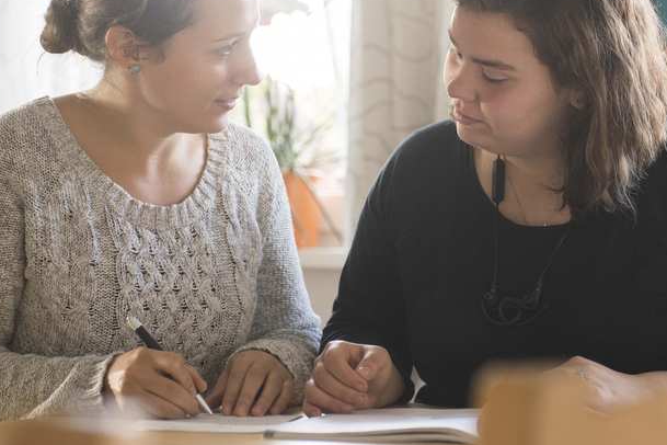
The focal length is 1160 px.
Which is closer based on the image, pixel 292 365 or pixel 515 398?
pixel 515 398

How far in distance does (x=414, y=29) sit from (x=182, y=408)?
7.05 feet

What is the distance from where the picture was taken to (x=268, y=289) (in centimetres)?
173

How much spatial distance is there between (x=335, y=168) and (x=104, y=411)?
7.78ft

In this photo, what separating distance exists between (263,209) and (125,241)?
25 cm

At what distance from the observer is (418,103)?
3.30 meters

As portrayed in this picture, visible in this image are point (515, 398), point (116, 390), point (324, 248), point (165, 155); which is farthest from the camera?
point (324, 248)

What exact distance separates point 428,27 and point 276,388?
205 centimetres

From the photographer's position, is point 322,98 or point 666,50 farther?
point 322,98

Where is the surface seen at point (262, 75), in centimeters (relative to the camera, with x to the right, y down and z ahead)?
(-10, -21, 170)

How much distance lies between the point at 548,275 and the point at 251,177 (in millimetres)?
513

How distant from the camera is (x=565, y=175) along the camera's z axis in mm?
1527

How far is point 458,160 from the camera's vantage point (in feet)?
5.32

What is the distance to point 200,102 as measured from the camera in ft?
5.35

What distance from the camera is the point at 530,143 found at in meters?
1.48

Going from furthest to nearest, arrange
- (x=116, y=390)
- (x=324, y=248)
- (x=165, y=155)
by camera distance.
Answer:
1. (x=324, y=248)
2. (x=165, y=155)
3. (x=116, y=390)

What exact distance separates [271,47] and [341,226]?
600 mm

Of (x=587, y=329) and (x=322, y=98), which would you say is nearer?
(x=587, y=329)

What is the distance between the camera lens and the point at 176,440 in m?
1.21

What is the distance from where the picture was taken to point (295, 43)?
3627 mm

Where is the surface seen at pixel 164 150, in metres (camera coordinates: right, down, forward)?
(-0.25, -0.11, 1.71)

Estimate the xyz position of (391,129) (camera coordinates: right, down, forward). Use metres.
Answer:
(0.16, -0.26, 3.30)

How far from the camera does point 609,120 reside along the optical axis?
1456mm
